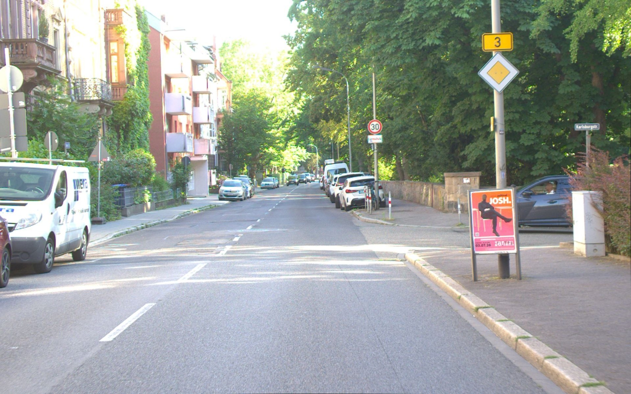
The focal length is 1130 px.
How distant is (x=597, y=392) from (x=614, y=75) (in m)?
36.2

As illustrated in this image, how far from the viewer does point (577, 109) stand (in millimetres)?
40834

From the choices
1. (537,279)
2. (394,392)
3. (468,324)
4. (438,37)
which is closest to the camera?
(394,392)

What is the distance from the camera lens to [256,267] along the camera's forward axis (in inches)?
761

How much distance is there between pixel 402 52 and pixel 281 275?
22.6 m

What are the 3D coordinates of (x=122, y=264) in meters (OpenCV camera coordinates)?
(-3.60, 1.34, 21.25)

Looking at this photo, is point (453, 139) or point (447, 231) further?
point (453, 139)

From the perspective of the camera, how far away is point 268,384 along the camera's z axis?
8.36 meters

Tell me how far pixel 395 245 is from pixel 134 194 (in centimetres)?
2376

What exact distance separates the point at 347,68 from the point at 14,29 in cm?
3952

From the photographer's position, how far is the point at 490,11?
37.5 m

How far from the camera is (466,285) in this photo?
1532 cm

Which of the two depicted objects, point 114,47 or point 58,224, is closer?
point 58,224

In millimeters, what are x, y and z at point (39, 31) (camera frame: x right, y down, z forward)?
(-9970, -5849, 41016)

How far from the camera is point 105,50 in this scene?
2179 inches

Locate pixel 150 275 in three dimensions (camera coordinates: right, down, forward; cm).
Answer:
(-262, 132, 1810)

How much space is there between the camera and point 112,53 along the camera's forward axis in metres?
56.5

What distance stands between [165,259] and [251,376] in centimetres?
1310

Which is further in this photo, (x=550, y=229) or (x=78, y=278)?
(x=550, y=229)

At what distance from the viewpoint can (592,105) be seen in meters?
41.6

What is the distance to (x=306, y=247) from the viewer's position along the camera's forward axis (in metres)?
25.2

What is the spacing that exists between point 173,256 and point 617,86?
25128 millimetres

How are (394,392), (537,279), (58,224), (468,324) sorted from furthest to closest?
1. (58,224)
2. (537,279)
3. (468,324)
4. (394,392)
